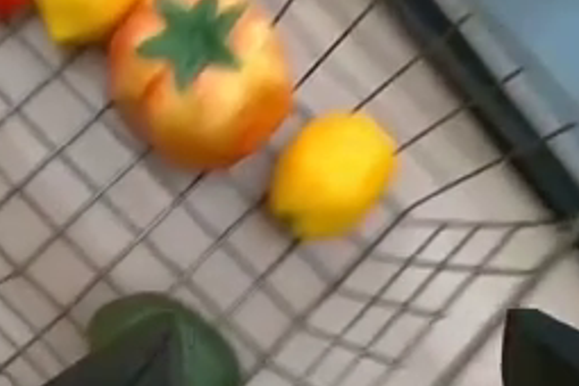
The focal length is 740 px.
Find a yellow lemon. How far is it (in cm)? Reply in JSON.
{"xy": [339, 160], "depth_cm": 32.2}
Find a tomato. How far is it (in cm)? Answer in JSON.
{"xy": [198, 55], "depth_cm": 29.7}
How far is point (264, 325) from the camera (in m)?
0.36
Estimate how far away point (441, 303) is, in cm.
37.7
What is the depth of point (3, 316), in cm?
33.5
